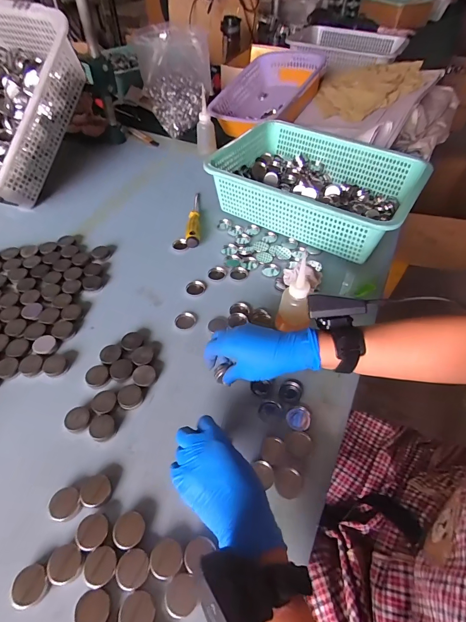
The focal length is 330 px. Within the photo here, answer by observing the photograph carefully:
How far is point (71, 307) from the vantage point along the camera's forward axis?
56.8 centimetres

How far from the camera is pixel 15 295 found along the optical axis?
58.1cm

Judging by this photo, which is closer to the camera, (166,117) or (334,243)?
(334,243)

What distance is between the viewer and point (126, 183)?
3.371 ft

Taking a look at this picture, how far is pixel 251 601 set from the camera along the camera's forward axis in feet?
0.816

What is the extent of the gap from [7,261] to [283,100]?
3.292 feet

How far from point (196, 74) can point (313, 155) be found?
1.758 ft

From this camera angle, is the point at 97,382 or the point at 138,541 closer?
the point at 138,541

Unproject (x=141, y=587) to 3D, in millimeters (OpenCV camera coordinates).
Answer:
(-93, 281, 336)

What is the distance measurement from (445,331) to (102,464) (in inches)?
17.36

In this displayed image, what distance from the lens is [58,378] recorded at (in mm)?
492

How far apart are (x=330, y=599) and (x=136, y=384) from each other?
345 millimetres

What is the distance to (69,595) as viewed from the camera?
340 mm

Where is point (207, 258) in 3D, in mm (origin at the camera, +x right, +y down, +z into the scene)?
(-51, -106, 673)

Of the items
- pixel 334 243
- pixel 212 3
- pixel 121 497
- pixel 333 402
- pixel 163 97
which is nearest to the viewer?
pixel 121 497

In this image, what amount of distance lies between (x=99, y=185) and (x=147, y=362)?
0.750 meters

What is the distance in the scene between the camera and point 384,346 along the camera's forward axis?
15.13 inches

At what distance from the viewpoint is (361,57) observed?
1.263m

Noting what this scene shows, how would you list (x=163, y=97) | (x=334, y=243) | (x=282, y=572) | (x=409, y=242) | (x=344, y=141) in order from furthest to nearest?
(x=409, y=242) → (x=163, y=97) → (x=344, y=141) → (x=334, y=243) → (x=282, y=572)

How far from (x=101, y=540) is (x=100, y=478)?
0.064m

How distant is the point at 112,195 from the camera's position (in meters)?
1.031

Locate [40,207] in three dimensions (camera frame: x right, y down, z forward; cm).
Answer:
(-45.9, -24.8, 79.0)
